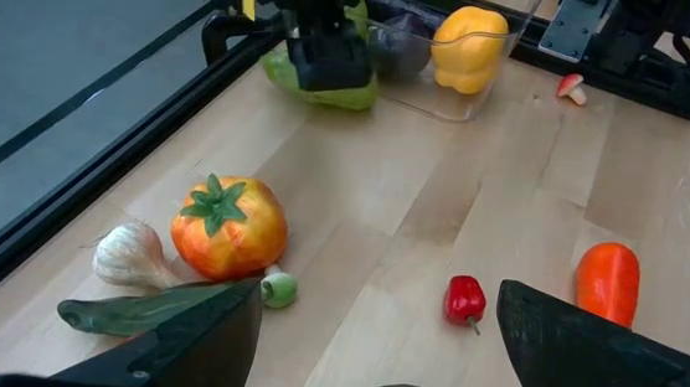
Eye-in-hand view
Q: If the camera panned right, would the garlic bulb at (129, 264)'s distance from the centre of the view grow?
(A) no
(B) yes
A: B
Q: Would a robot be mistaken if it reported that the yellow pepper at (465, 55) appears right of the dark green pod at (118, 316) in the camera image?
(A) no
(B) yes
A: A
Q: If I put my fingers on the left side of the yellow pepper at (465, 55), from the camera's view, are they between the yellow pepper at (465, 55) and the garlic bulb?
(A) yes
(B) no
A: A
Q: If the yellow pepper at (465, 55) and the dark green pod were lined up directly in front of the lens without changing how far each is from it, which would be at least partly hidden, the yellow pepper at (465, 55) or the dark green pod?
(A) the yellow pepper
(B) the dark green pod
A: A
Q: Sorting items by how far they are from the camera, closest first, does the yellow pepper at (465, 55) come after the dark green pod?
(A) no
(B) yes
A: B
